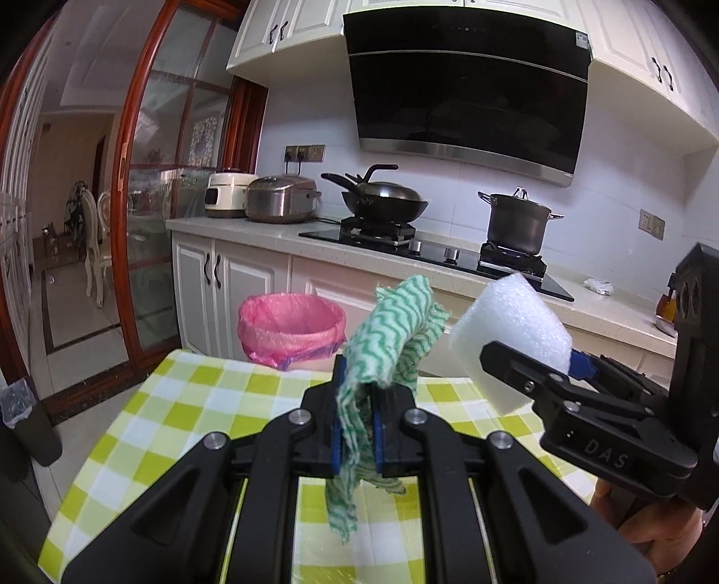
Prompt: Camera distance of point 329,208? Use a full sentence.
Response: Measured from the camera, point 329,208 is 1.336 m away.

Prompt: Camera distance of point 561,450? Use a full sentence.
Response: Measured from the camera, point 561,450 is 0.073 m away.

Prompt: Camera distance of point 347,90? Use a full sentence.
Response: Measured from the camera, point 347,90 is 1.128 m away.

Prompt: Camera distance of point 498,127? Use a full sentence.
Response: Measured from the camera, point 498,127 is 0.777 m away.

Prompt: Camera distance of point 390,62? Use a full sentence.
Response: Measured from the camera, point 390,62 is 0.759 m away.

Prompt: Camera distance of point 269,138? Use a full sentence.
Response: Measured from the camera, point 269,138 is 1.388 m away.

